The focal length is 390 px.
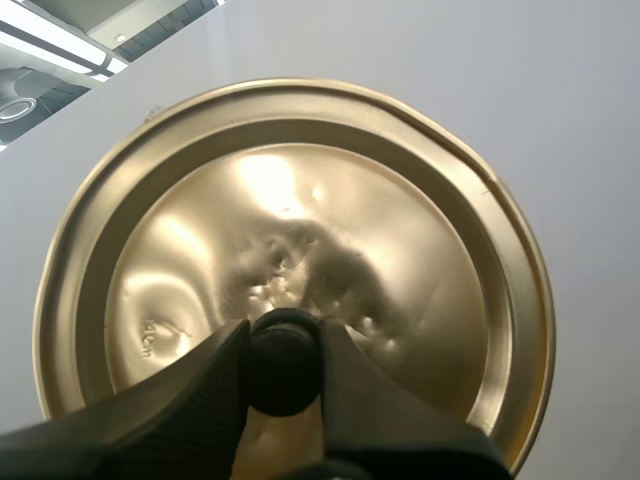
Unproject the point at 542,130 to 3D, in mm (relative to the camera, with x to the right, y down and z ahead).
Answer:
(180, -91, 322)

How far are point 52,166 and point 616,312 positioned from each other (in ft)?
1.690

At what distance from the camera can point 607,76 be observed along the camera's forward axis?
31.7 centimetres

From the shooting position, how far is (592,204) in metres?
0.334

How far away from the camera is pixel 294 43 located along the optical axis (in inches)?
13.28

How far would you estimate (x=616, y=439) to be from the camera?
0.351m

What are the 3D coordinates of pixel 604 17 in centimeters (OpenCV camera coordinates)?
(22.8, -18.2, 31.6)

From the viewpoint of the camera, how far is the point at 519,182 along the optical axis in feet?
1.083

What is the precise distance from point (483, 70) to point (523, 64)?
0.110ft

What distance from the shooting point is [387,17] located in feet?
1.102

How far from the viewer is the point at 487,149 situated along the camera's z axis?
0.329m

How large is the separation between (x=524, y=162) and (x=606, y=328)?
0.170 m

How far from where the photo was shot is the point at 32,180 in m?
0.333

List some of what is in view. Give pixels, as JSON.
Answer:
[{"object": "gold lid", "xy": [301, 221]}]

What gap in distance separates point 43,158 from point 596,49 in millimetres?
476
